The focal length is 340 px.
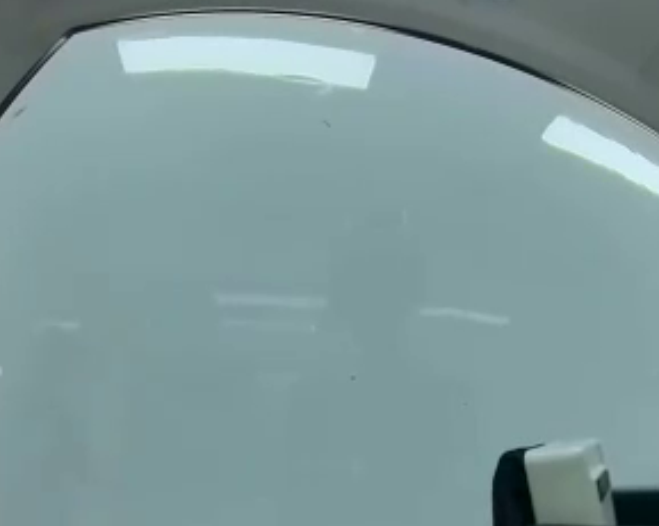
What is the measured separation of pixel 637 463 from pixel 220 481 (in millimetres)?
341

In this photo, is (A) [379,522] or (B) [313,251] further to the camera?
(B) [313,251]

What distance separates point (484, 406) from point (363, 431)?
0.090 meters

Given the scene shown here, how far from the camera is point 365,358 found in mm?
223

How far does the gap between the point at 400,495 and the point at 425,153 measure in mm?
294

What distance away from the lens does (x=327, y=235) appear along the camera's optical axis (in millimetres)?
270

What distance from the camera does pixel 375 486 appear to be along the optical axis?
0.586 feet

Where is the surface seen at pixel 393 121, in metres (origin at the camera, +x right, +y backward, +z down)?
(0.058, -0.346, -0.141)

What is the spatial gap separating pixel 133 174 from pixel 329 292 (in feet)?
0.646

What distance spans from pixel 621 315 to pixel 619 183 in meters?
0.205

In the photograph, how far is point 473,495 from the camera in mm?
175

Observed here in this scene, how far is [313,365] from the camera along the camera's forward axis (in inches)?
8.62

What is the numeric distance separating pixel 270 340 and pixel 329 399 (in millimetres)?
55

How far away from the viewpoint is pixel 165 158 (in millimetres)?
303

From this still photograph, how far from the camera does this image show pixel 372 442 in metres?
0.194

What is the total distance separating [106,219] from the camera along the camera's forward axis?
0.268 metres

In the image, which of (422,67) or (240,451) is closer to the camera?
(240,451)

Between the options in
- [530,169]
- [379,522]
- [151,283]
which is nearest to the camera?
[379,522]

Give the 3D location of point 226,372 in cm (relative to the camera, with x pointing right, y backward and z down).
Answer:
(-6.7, -21.3, 6.6)

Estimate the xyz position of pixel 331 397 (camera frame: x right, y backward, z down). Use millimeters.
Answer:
(-1, -208, 84)

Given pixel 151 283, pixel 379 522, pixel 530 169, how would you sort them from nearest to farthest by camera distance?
pixel 379 522, pixel 151 283, pixel 530 169

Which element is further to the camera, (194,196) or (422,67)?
(422,67)

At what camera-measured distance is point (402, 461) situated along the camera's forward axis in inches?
7.38
